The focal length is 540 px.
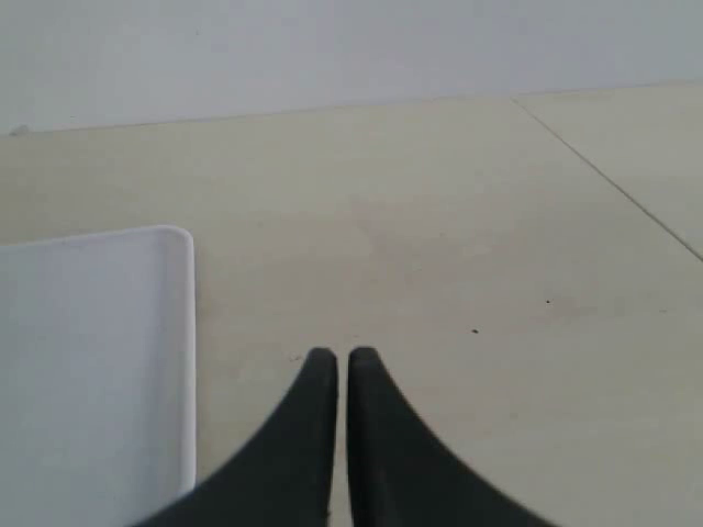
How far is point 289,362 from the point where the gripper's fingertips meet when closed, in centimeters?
24.2

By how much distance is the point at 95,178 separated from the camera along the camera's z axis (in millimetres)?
563

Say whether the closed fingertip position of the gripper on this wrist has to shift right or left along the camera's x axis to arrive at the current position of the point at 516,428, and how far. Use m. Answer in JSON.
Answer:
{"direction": "right", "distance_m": 0.096}

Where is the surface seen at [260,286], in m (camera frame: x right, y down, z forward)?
(-0.069, 0.036, 0.419)

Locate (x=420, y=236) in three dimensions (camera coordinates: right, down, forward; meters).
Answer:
(0.061, -0.003, 0.471)

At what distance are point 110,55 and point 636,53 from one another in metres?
0.671

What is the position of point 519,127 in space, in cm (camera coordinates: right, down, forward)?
(20.4, -13.6, 65.9)

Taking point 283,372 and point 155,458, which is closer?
point 155,458

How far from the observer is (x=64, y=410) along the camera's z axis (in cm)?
32.4

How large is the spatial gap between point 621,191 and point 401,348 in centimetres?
30.9

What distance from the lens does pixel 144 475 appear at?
29.0 centimetres

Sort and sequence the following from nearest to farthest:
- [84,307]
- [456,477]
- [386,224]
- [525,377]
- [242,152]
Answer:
[456,477] < [525,377] < [84,307] < [386,224] < [242,152]

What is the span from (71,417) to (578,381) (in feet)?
1.006

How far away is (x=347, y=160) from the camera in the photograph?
1.942 ft

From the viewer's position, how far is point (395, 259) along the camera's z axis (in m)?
0.445

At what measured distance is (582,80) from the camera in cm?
75.1

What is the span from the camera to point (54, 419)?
31.9 cm

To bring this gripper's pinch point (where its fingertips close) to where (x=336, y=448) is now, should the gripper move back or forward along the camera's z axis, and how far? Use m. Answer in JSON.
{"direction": "back", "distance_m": 0.022}

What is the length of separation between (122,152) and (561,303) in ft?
1.596

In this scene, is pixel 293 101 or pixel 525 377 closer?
pixel 525 377

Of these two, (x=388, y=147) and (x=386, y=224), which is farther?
(x=388, y=147)

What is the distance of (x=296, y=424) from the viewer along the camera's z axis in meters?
0.083

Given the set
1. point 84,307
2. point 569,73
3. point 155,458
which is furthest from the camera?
point 569,73

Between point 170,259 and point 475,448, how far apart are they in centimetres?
27.5

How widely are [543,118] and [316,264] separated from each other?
15.83 inches

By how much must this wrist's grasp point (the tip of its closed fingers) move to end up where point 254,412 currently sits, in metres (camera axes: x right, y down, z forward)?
(-0.057, 0.071, 0.203)

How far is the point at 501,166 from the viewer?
0.579 metres
